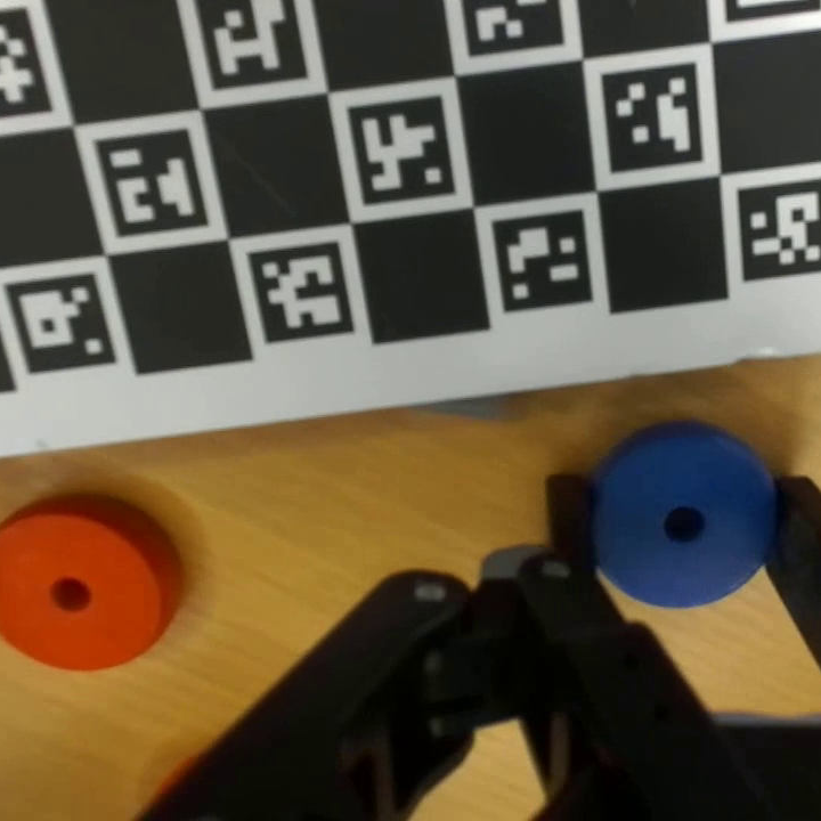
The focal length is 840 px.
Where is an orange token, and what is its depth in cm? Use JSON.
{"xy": [71, 623], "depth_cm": 16.5}
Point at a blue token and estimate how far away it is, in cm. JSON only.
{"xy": [684, 485], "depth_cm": 15.9}
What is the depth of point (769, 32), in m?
0.129
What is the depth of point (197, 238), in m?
0.135
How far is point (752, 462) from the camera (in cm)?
15.9
